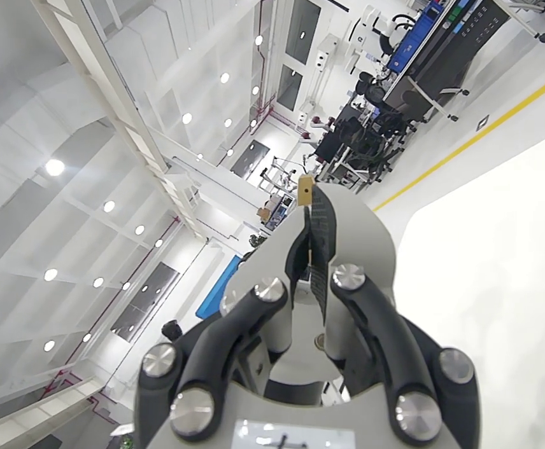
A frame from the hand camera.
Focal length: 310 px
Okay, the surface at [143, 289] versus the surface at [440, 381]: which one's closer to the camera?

surface at [440, 381]

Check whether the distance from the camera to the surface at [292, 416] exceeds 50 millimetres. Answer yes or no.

yes

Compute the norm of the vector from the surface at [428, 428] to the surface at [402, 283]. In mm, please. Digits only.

561

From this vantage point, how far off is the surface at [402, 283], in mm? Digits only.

582

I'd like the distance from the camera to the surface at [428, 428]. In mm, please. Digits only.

67

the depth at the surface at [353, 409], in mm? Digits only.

74

